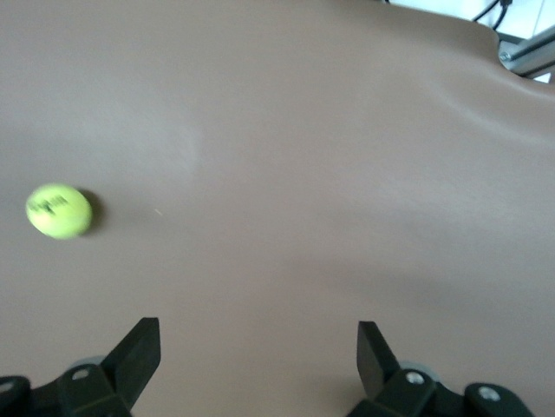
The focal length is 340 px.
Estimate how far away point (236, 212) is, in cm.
48.4
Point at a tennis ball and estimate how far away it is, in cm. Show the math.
Pixel: (58, 210)
Edge pixels: (58, 184), (58, 238)
Size in pixels = 238 - 184 = 54 px
Real size ≈ 7.0 cm
Depth = focal length * real size / size in pixels = 340 * 7.0 / 54 = 44.1 cm
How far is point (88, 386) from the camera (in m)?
0.102
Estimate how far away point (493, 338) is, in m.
0.510
